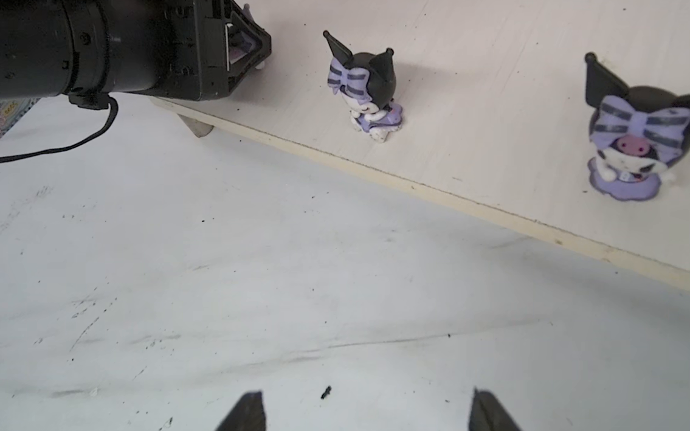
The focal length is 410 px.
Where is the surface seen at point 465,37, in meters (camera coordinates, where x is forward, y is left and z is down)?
(0.281, -0.087, -0.120)

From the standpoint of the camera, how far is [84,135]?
49.8 centimetres

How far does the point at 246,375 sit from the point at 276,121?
169mm

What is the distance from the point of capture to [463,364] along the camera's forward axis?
0.246 metres

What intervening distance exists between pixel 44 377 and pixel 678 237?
17.18 inches

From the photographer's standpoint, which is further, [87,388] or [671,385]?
[87,388]

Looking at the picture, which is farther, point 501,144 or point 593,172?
point 501,144

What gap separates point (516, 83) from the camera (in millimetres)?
247

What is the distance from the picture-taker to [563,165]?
21.2 cm

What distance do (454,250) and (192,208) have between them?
0.789 ft

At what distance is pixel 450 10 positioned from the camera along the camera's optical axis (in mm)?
302

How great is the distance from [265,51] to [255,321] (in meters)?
0.197

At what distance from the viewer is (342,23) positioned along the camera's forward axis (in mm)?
338

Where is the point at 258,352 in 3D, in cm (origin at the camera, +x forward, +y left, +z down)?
(29.4, 5.9, 8.8)

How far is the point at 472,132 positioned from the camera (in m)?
0.240

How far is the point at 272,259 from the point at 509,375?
185 mm

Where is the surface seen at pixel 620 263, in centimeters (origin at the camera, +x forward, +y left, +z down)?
(19.0, -13.1, 2.1)

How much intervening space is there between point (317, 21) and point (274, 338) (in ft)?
0.816

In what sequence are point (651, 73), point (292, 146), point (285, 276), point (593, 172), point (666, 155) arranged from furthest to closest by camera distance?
point (285, 276) > point (292, 146) > point (651, 73) > point (593, 172) > point (666, 155)

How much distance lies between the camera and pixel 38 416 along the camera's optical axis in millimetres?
330

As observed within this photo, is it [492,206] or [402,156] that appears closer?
[492,206]

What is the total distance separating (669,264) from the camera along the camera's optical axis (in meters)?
0.174

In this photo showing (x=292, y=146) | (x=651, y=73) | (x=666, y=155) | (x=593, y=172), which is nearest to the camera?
(x=666, y=155)
